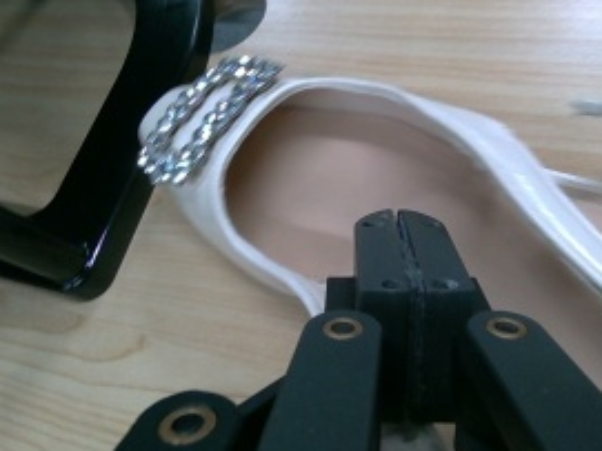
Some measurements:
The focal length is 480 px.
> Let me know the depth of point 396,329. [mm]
82 mm or so.
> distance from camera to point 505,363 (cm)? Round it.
Roughly 6 cm from the viewpoint.
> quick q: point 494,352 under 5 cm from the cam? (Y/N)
N
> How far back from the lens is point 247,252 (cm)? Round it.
Approximately 17 cm.
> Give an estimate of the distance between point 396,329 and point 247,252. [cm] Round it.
About 10 cm.
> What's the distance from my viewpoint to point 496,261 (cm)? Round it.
That's 16 cm.
